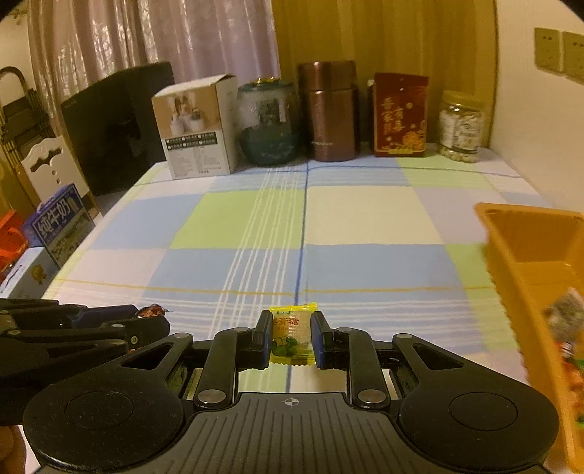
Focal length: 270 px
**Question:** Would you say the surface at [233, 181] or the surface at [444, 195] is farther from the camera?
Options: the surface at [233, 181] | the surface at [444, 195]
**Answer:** the surface at [233, 181]

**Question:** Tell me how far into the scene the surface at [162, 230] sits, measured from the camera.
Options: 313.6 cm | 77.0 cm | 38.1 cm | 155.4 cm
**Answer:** 38.1 cm

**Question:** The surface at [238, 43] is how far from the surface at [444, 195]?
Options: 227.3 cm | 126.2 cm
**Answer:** 126.2 cm

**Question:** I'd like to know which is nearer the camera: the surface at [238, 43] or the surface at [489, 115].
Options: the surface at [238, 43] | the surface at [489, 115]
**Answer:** the surface at [489, 115]

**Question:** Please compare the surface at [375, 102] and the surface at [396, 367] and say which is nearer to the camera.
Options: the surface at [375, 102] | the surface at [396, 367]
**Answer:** the surface at [396, 367]

